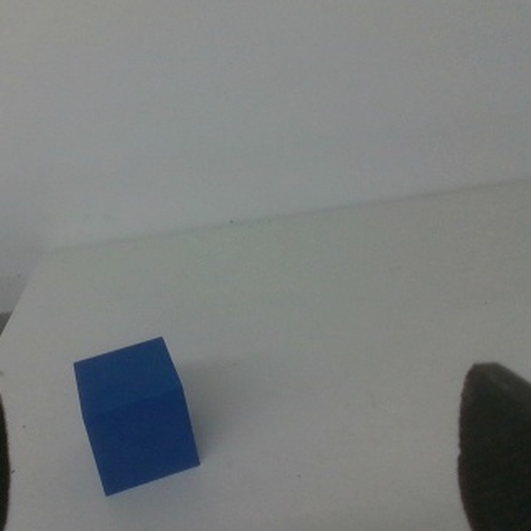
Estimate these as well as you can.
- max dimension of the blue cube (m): 0.068
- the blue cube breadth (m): 0.048
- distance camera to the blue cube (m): 0.367
